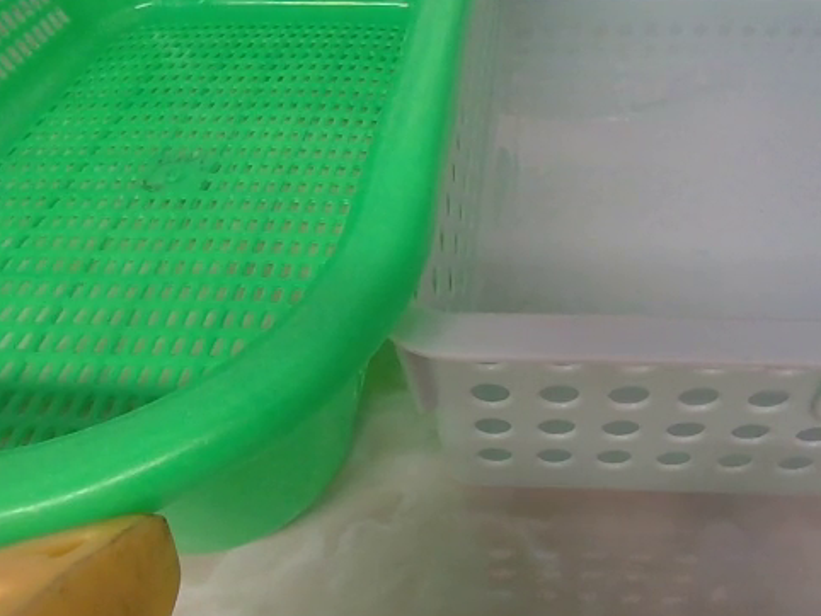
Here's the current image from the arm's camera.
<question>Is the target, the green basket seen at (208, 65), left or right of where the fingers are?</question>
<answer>Going by the photo, left.</answer>
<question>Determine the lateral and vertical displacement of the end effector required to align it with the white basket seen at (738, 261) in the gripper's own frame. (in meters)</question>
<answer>Aligning the claw with the white basket seen at (738, 261) in the gripper's frame takes 0.09 m to the right and 0.02 m down.</answer>
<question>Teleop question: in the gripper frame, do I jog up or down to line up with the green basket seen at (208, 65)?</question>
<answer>For pointing at the green basket seen at (208, 65), the required vertical shift in the gripper frame is up.</answer>
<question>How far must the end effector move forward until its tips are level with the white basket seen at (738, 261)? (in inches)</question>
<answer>6 in.</answer>
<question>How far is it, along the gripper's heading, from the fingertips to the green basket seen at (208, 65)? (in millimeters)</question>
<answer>Looks like 288 mm.</answer>
